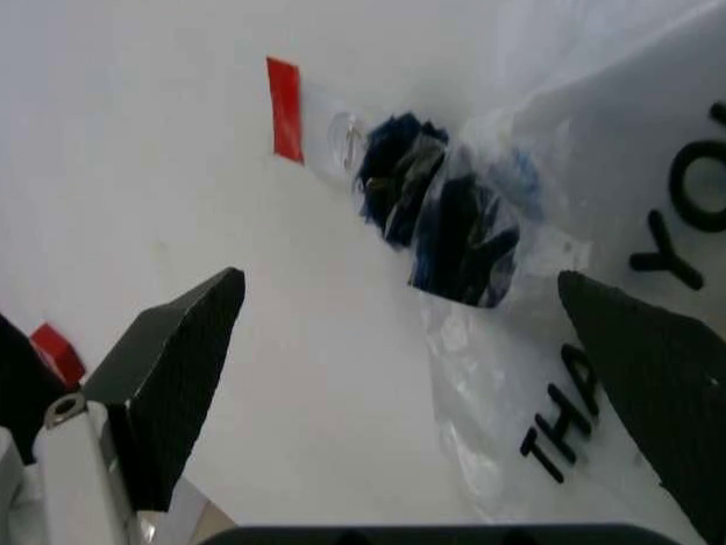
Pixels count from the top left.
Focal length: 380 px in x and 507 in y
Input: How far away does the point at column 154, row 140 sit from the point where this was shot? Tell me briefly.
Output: I'd say 33.5cm.
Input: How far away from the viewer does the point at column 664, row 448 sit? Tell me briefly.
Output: Its depth is about 8.1cm.
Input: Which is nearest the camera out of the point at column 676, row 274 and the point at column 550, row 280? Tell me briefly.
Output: The point at column 676, row 274, it seems.
